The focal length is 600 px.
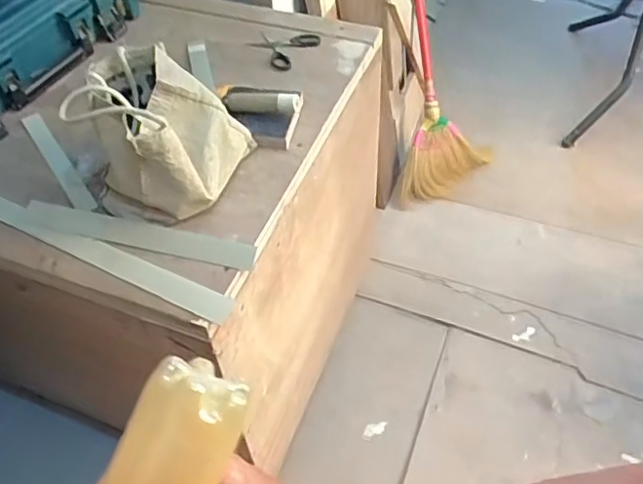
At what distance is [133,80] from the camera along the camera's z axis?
33.04 inches

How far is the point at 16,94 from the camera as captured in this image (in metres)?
0.95

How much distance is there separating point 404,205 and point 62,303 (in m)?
1.27

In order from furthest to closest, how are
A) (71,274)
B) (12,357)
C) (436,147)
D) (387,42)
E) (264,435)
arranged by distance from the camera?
1. (436,147)
2. (387,42)
3. (12,357)
4. (264,435)
5. (71,274)

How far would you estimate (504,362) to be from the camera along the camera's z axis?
1576mm

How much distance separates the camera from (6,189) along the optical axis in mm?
851

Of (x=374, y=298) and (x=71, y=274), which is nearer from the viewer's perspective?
(x=71, y=274)

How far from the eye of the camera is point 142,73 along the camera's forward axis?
2.757 feet

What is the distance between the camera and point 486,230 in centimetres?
183.3

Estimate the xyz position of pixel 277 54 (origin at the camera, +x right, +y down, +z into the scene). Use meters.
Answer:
(-0.076, -0.322, 1.035)

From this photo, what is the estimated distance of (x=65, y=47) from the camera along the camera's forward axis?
3.271ft

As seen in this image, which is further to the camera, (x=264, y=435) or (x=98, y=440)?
(x=98, y=440)

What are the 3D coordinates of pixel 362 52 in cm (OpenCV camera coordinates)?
(7.3, -33.3, 105.8)

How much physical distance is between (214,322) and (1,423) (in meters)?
1.17

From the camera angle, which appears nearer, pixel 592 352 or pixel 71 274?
pixel 71 274

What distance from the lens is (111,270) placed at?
77.6cm

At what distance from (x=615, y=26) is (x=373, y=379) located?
175.1 centimetres

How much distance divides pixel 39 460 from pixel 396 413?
0.95 metres

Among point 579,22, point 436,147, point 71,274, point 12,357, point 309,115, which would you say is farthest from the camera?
point 579,22

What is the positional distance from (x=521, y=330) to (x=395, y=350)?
35.4 centimetres

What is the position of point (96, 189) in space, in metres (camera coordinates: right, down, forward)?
(-0.315, -0.073, 0.844)

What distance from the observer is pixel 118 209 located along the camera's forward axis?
2.656 ft

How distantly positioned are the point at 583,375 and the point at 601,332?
0.15m
